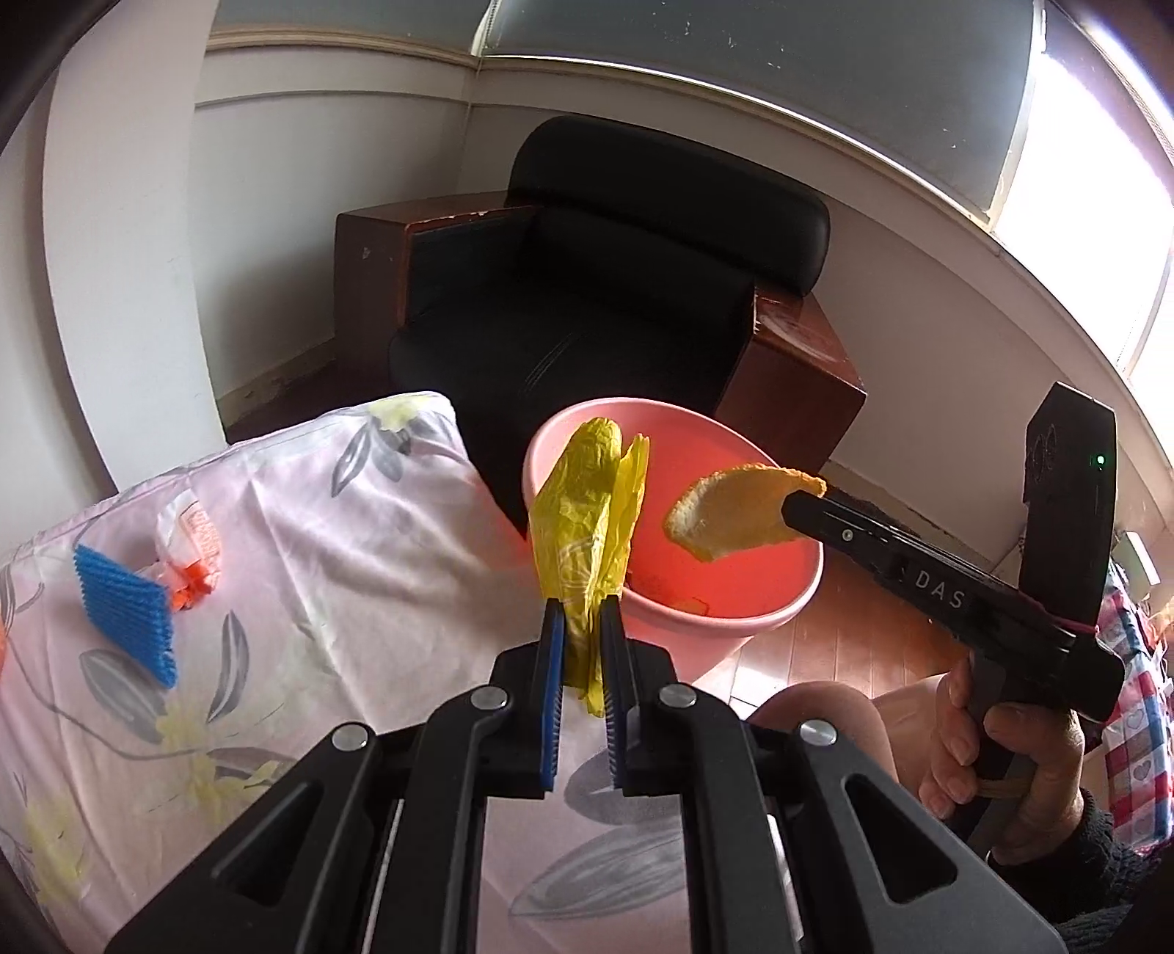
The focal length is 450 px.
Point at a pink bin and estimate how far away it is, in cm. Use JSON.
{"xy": [760, 581], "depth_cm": 34.2}
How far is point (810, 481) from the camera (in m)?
0.197
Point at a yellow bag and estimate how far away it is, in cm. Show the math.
Location: (585, 511)
Opposite edges: (534, 554), (626, 571)
Size in the image = √((626 - 534)² + (571 - 554)²) = 94 px
Actual size ≈ 2.8 cm
Depth = focal length · actual size / size in the image = 450 · 2.8 / 94 = 13.4 cm
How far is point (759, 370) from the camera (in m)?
0.534
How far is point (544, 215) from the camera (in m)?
0.932
